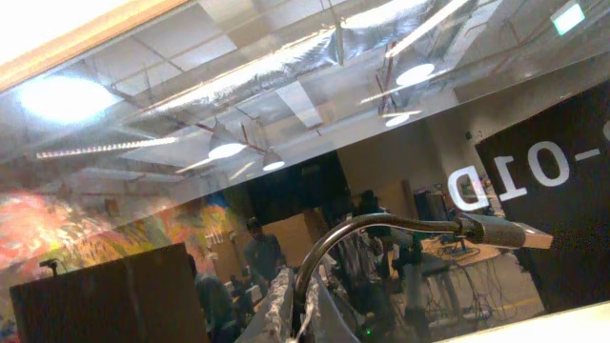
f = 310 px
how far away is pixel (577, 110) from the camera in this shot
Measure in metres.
0.573 metres
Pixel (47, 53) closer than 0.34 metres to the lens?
no
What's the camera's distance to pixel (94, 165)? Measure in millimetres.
946 millimetres
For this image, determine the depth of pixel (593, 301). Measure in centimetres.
55.7 centimetres
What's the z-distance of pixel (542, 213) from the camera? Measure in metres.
0.577 metres
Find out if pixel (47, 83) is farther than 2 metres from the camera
no
